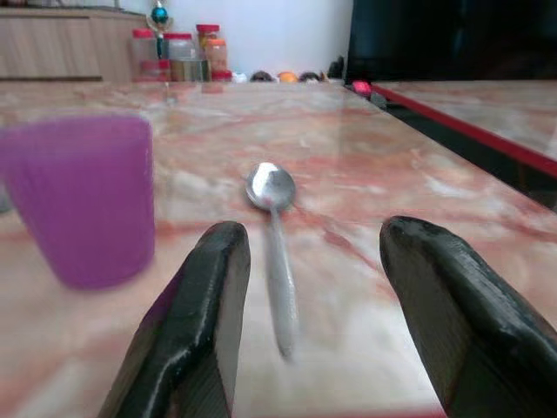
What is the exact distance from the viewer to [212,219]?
0.805ft

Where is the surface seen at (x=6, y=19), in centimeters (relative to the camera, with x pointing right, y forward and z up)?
(-70.7, 90.2, 48.4)

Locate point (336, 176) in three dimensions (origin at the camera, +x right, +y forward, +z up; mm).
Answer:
(52, 327, 29)

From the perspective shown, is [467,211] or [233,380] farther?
[467,211]

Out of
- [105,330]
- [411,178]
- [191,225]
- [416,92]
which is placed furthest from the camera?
[416,92]

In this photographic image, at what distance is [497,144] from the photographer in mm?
477

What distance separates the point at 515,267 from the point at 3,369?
25.9 cm

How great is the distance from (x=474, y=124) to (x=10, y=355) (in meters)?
0.61

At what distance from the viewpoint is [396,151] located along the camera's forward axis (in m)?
0.40

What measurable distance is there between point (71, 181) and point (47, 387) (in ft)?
0.26

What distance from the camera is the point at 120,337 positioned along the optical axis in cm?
15.4

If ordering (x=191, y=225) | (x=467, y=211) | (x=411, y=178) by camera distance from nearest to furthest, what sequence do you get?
(x=191, y=225) < (x=467, y=211) < (x=411, y=178)

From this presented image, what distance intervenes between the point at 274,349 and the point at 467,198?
22.5 cm

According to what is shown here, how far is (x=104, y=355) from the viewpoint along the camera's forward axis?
0.14 metres

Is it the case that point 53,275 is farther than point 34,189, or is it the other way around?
point 53,275

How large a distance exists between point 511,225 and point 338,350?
18.2cm

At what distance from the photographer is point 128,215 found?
173 mm

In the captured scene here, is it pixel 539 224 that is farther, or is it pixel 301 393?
pixel 539 224

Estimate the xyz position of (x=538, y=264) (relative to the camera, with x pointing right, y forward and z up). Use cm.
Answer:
(15.4, 21.0, -3.4)

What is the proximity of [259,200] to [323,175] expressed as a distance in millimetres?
93

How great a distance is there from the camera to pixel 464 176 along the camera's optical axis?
1.113ft

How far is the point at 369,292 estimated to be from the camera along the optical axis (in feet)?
0.60

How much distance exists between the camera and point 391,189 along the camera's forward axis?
304 mm
